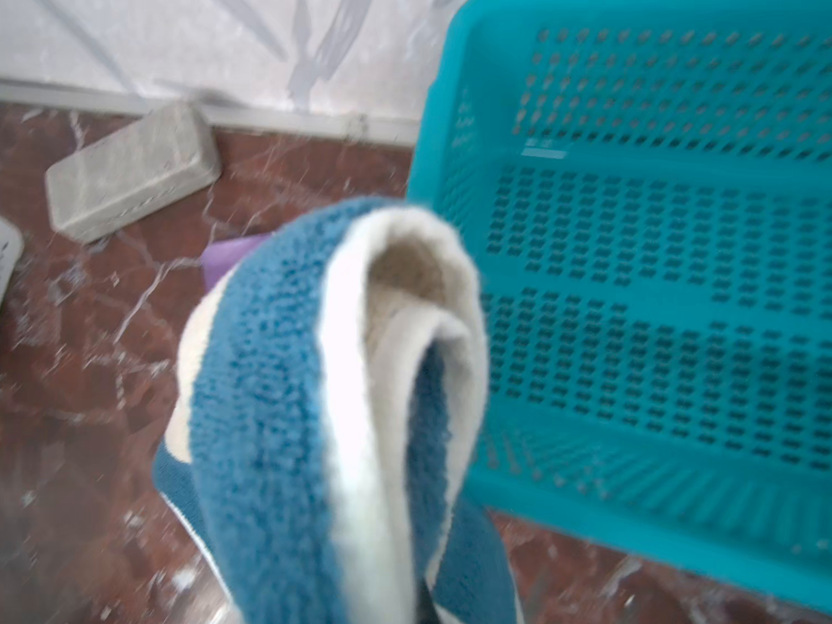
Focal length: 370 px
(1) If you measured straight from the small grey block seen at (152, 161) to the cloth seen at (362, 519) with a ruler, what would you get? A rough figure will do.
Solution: approximately 14 inches
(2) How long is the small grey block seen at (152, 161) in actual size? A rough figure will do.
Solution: approximately 7 inches
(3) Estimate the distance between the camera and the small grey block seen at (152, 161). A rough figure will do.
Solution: approximately 13 inches
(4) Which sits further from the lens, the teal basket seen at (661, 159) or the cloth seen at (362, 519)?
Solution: the teal basket
